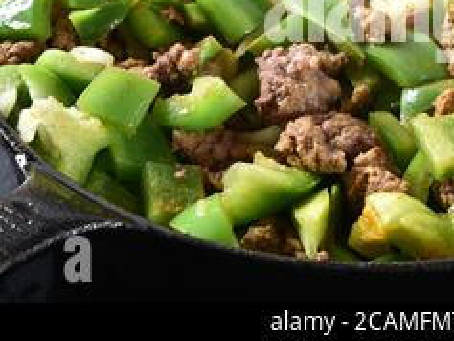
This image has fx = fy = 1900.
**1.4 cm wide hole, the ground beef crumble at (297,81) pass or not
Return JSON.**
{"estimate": false}

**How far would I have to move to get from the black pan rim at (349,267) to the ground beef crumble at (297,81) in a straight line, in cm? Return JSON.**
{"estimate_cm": 8.6}

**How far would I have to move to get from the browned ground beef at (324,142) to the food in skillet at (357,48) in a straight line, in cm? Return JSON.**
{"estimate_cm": 4.6}

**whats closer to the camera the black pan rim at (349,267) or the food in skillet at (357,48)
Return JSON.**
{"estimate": "black pan rim"}

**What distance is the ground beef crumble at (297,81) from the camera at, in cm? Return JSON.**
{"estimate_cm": 61.2}

